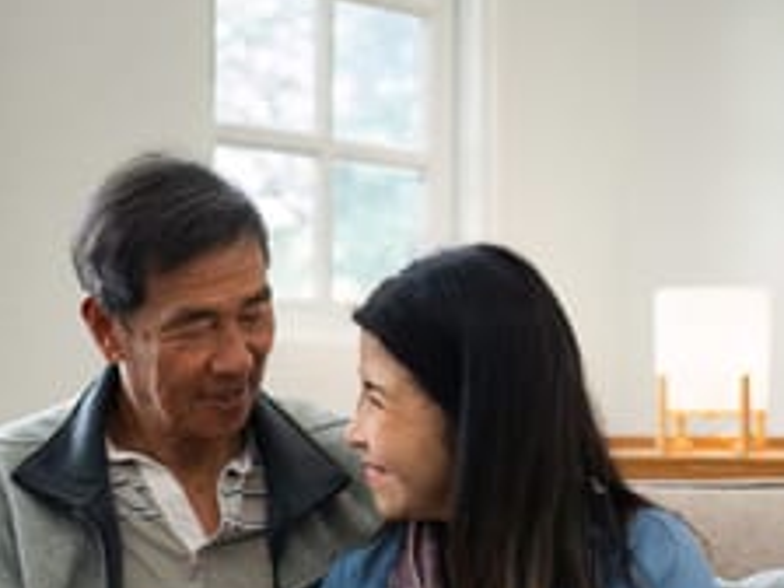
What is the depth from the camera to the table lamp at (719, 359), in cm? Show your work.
Opposite edges: (732, 286), (732, 452)
Physical size parallel to the image plane ≈ 31.6 cm
Apparent size = 452 - 286 = 166 px
Focal length ≈ 1900 px
Distance from the camera = focal length * physical size / apparent size = 1900 * 31.6 / 166 = 361.7 cm
